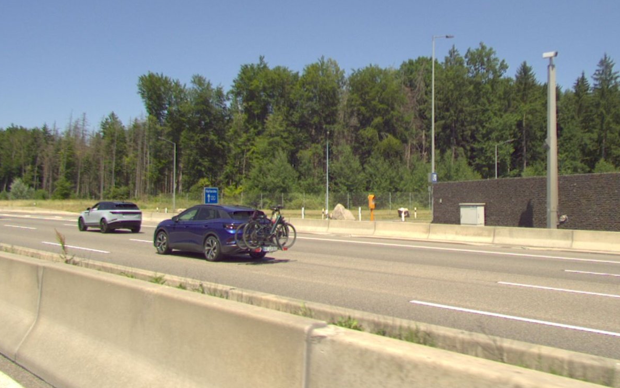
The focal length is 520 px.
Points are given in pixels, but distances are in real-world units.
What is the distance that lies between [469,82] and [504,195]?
164 ft

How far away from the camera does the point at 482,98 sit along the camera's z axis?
73605 mm

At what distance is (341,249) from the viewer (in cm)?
1342

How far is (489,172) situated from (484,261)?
5958 centimetres

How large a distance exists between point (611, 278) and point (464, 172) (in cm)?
5819

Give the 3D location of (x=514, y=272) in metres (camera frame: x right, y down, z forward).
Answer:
(5.43, 2.03, 13.57)

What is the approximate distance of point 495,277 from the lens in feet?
41.2

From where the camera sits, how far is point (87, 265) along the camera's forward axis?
14.4m

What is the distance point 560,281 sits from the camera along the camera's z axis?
11.9m

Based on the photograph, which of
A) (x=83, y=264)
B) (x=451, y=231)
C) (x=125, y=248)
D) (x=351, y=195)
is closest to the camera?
(x=83, y=264)

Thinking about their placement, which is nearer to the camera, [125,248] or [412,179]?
[125,248]

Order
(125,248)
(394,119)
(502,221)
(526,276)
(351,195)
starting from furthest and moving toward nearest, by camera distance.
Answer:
(394,119), (351,195), (502,221), (125,248), (526,276)

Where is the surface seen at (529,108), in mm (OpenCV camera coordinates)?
(33463, -12631, 77077)

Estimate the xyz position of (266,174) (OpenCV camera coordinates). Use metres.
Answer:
(-5.80, -2.63, 73.19)

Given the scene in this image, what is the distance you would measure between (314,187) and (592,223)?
2038 inches

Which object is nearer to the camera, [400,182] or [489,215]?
[489,215]

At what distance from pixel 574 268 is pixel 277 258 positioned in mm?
8675

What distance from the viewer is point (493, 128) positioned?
7325 centimetres

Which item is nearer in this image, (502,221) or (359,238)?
(359,238)

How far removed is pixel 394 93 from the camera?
77.3 m

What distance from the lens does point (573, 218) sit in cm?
2455

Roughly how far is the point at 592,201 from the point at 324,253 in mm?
17099

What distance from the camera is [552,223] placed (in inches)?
999
